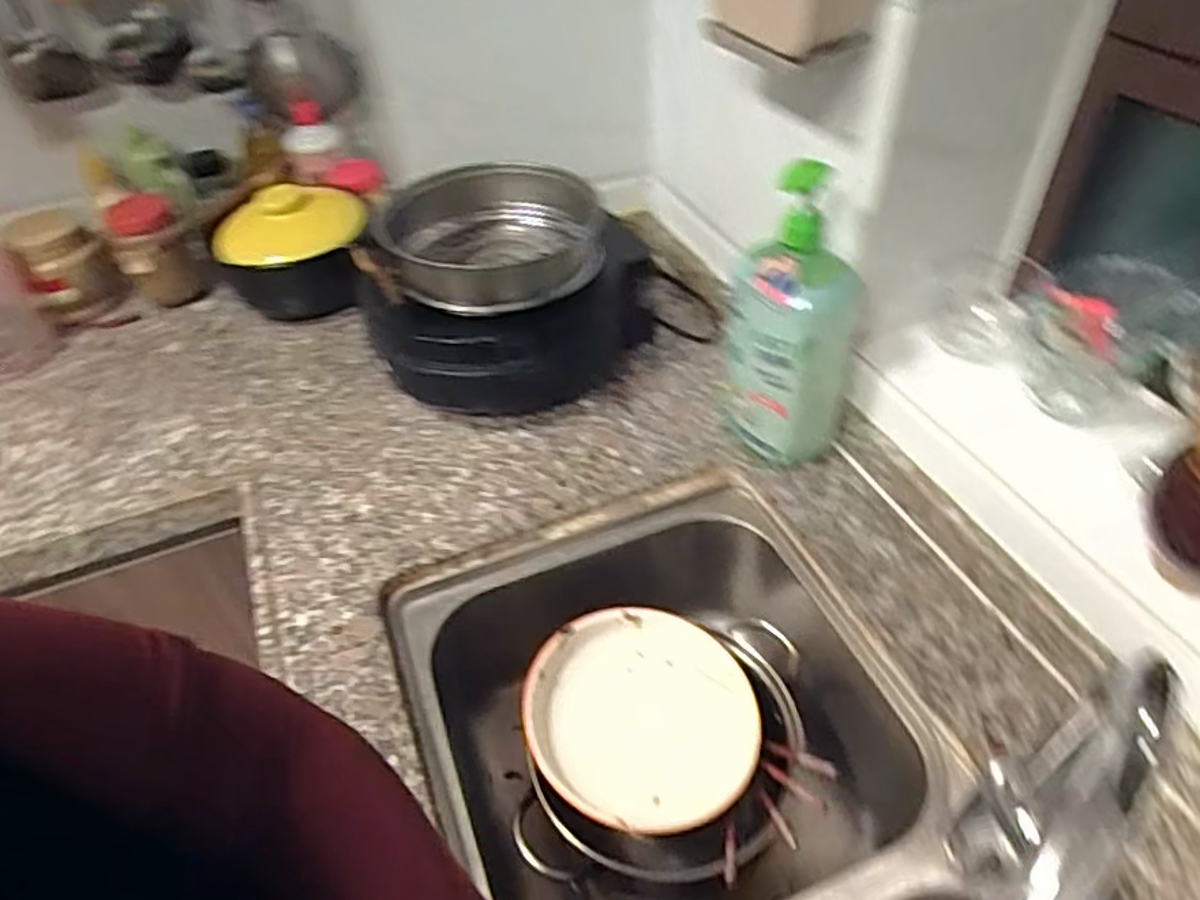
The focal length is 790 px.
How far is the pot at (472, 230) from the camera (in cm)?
83.7
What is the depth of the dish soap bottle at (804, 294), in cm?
71.9
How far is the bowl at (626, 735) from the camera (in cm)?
68.7
